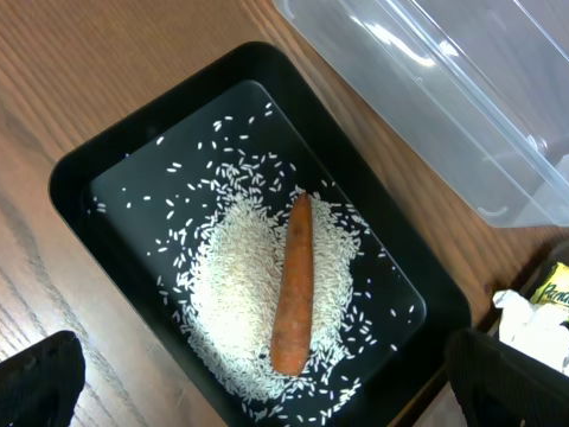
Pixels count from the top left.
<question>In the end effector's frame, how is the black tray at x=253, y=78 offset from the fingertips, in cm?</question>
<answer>0.7 cm to the left, 3.4 cm up, 24.9 cm forward</answer>
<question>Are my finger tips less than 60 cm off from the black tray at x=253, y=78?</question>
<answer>yes</answer>
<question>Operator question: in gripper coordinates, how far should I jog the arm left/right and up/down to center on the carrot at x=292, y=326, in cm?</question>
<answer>2.1 cm to the right, 11.3 cm down</answer>
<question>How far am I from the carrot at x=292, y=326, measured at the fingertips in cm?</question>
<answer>approx. 17.5 cm</answer>
